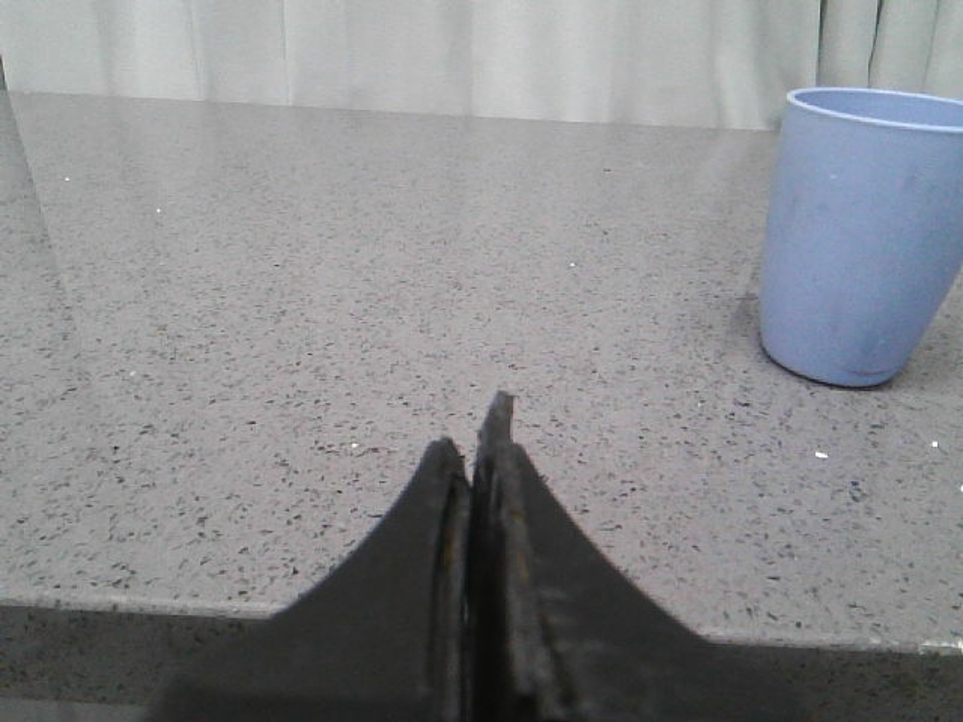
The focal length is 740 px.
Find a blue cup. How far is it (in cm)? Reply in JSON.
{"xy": [864, 232], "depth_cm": 26.0}
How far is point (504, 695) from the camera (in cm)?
7.0
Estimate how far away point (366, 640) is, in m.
0.061
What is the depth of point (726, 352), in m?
0.320
